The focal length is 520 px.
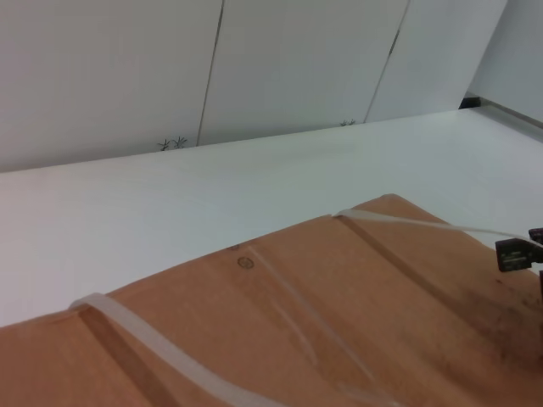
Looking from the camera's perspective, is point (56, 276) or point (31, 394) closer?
point (31, 394)

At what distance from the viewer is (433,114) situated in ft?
4.034

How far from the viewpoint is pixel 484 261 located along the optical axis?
26.41 inches

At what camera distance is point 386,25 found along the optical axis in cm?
93.5

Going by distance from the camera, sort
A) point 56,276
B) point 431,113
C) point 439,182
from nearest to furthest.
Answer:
point 56,276 → point 439,182 → point 431,113

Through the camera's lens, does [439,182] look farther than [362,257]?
Yes

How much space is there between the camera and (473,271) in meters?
0.642

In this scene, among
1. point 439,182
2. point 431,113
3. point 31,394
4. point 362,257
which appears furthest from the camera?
point 431,113

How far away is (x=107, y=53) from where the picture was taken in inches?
24.89

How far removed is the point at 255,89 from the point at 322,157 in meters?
0.158

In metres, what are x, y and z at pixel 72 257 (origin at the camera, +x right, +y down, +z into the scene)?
(-0.190, 0.051, 0.513)

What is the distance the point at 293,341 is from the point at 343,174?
405 mm

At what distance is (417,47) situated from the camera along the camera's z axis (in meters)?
1.041

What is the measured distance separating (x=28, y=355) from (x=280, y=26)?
578 mm

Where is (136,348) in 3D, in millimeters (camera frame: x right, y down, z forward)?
(-106, 117, 425)

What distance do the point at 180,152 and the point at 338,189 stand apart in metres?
0.241

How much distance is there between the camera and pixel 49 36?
577mm

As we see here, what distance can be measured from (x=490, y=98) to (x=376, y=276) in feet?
2.938

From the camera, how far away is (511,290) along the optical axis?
62.6 centimetres

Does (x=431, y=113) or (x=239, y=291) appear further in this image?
(x=431, y=113)

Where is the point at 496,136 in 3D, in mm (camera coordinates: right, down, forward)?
(520, -157, 1175)

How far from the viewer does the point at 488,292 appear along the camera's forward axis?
2.002 ft

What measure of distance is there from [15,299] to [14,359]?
0.237ft
